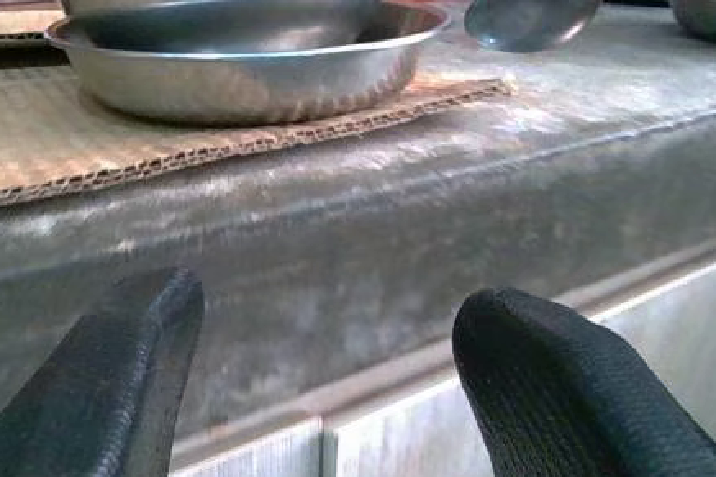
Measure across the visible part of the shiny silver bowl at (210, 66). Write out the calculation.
Actual size ~ 12.7 cm
Edge pixels: (75, 71), (416, 60)
Size in pixels = sqrt((416 - 75)**2 + (71 - 60)**2) = 341 px
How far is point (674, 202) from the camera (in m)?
0.31
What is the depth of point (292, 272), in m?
0.21
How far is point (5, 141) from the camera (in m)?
0.23
